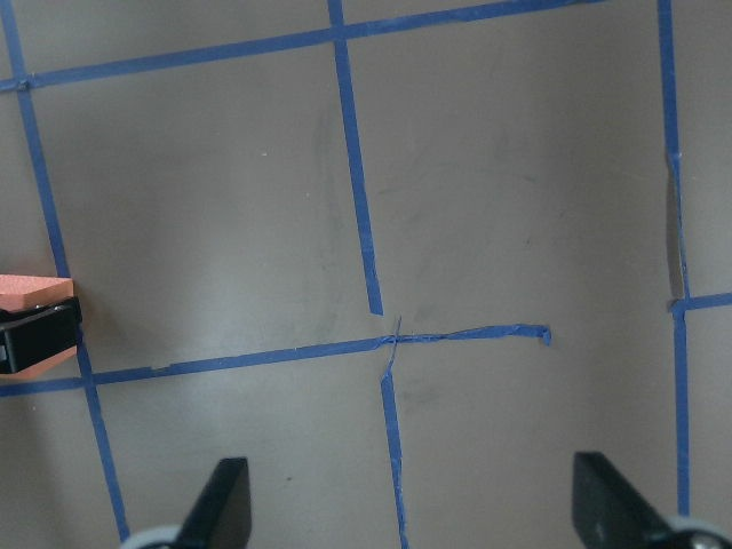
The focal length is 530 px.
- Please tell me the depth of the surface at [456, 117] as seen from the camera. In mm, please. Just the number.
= 396
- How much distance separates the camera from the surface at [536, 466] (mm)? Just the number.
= 446
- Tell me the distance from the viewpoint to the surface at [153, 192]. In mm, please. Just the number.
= 411
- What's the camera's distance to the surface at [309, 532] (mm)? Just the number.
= 461
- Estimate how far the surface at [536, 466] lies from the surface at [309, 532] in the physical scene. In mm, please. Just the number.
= 204
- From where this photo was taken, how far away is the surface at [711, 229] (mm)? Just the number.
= 407
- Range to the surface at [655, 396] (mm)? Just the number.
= 432
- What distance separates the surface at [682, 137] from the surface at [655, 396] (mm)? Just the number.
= 205
